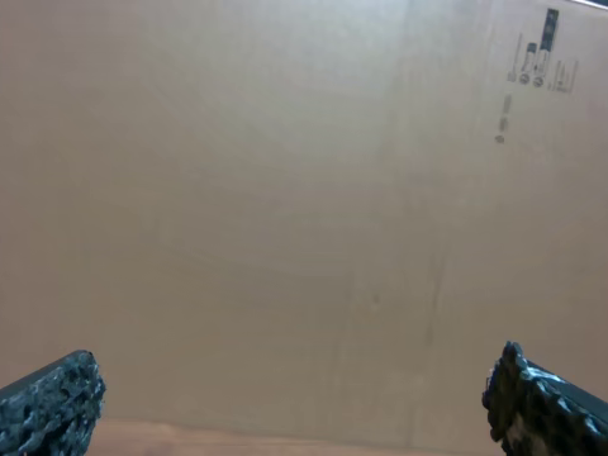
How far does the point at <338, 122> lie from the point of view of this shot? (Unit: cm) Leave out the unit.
62.6
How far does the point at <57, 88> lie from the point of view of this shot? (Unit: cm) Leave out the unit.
57.5
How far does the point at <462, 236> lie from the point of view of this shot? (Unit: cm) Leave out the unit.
66.3
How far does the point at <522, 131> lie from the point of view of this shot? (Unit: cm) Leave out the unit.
66.2
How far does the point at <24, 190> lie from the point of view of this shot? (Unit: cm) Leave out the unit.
57.5
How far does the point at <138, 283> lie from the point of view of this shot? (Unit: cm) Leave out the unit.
60.1
